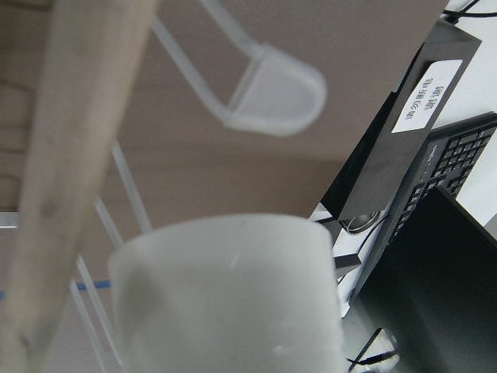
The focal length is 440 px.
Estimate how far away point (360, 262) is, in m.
0.668
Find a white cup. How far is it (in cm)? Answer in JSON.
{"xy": [227, 325], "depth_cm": 11.2}
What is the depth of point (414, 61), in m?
0.405
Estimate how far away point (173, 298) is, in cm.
11.6
